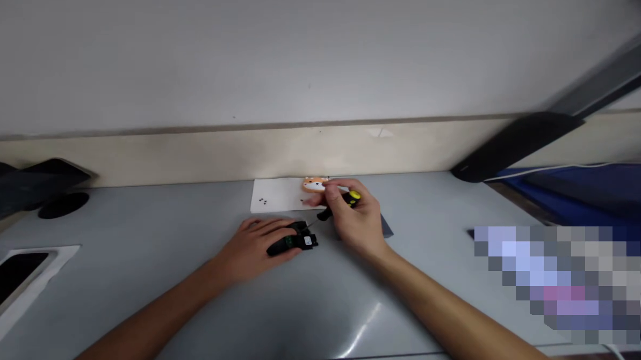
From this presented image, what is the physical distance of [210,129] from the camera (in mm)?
276

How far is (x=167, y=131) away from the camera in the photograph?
0.866 feet

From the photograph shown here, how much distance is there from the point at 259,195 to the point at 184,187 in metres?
0.190

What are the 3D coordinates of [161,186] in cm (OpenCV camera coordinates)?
(-39.0, 2.2, 34.4)

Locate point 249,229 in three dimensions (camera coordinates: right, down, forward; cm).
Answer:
(-12.2, 11.4, 27.2)

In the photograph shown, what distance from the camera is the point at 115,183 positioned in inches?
12.51

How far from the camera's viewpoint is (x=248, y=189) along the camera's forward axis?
38.7 centimetres

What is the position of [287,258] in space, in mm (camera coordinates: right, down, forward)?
(-55, 169, 266)

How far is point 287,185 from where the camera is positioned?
407 millimetres

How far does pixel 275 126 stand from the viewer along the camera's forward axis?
0.298m

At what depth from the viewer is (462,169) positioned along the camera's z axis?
0.497m

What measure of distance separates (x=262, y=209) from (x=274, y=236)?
0.106 m

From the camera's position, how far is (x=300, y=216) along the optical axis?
1.157 feet

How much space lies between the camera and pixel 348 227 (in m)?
0.222
